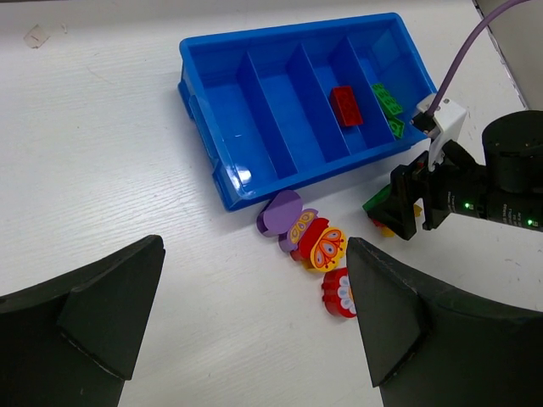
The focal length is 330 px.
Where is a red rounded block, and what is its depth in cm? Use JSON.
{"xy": [338, 293], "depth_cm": 42.2}
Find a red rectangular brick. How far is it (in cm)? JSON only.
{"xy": [345, 106], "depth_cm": 50.7}
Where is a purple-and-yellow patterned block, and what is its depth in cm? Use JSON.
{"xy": [302, 230], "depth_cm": 42.5}
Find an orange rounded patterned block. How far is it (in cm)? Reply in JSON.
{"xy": [327, 248], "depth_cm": 43.1}
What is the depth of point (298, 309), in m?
0.433
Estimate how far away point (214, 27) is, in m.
0.491
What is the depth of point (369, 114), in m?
0.497
